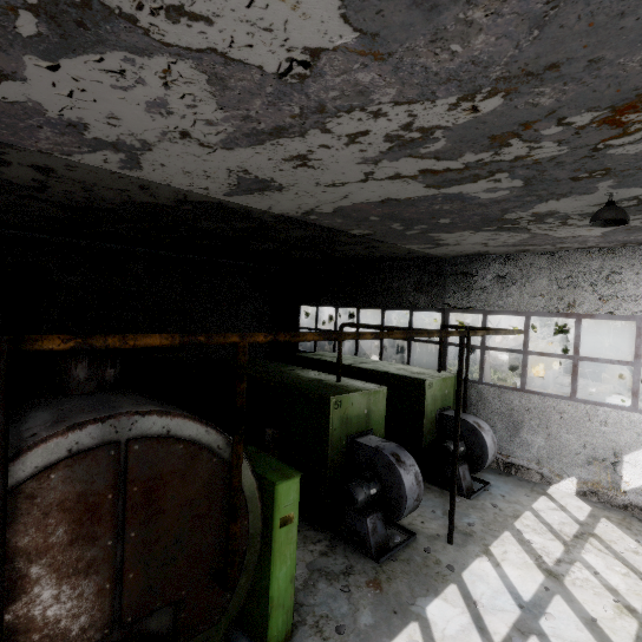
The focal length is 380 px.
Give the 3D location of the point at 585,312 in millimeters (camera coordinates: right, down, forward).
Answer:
(7349, -261, 10824)

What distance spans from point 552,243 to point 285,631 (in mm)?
10504

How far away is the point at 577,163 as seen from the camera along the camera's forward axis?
16.3 ft

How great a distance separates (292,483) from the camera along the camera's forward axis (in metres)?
5.44

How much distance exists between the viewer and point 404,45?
2860mm

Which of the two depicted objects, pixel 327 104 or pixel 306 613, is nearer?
pixel 327 104

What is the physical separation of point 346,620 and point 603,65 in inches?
299

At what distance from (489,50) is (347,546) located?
8.40 metres

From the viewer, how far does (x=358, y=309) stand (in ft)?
54.5

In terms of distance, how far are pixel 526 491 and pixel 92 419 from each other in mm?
11579

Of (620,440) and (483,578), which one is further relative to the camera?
(620,440)

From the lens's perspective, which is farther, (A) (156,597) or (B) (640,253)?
(B) (640,253)

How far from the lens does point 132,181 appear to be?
6.33m

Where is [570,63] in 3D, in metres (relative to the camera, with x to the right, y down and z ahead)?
(1.95, -2.03, 3.02)

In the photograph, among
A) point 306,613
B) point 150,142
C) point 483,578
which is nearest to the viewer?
point 150,142

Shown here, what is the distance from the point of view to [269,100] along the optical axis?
12.1 feet

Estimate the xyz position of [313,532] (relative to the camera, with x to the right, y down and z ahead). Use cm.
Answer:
(-19, 460, 828)

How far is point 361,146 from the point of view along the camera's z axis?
467 cm

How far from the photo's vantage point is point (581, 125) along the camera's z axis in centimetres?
399

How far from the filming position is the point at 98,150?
5.06 m

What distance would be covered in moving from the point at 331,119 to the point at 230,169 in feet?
7.09

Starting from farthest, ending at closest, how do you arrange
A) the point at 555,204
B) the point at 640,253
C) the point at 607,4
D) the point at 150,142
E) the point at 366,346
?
1. the point at 366,346
2. the point at 640,253
3. the point at 555,204
4. the point at 150,142
5. the point at 607,4

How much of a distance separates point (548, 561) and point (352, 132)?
8948 millimetres
